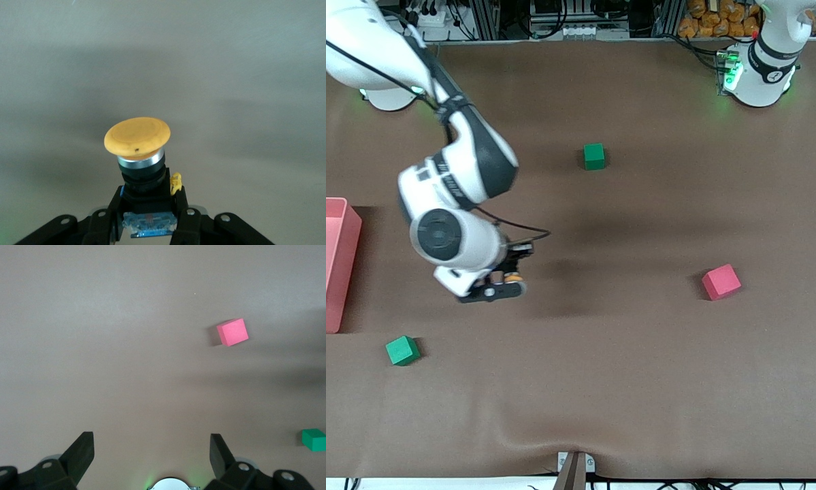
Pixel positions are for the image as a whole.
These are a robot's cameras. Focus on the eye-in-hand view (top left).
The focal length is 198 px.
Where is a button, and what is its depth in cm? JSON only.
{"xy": [138, 153], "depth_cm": 10.8}
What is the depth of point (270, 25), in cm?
22.6
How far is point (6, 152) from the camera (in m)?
0.345
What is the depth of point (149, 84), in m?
0.269
